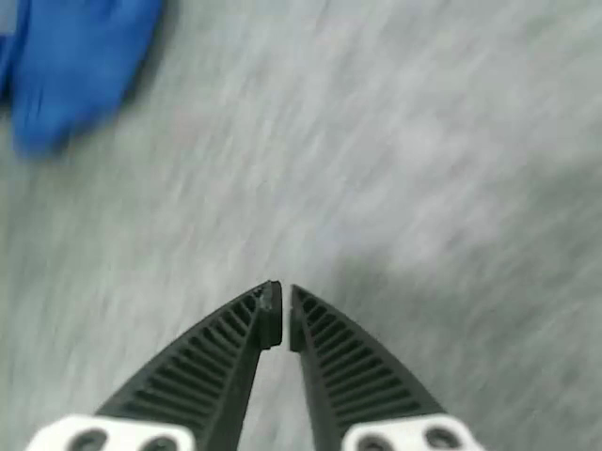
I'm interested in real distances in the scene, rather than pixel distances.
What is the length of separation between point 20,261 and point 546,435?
211 mm

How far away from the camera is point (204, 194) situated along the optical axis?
0.590 feet

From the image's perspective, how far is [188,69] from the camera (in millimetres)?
197

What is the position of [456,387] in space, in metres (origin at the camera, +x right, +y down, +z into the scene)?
(0.050, 0.056, 0.147)

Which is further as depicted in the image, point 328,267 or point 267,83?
point 267,83

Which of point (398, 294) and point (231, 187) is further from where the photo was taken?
point (231, 187)

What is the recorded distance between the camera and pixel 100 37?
0.186 m

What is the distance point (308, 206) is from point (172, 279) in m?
0.062

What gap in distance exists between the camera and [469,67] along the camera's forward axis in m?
0.181

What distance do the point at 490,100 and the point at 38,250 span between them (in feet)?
0.657

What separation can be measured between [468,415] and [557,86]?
0.133m

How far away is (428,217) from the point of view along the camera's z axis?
0.544 feet

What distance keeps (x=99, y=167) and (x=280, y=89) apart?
8.8 cm

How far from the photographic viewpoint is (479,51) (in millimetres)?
182

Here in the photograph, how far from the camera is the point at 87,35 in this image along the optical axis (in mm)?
185

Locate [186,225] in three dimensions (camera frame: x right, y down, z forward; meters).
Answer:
(-0.052, 0.000, 0.177)

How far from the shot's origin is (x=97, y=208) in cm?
18.4

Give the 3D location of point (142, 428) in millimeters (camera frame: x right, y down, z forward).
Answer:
(-29, 35, 72)

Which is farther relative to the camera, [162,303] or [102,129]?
[102,129]

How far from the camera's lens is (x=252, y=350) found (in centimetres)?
10.9

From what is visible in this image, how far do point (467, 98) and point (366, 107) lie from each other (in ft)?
0.136
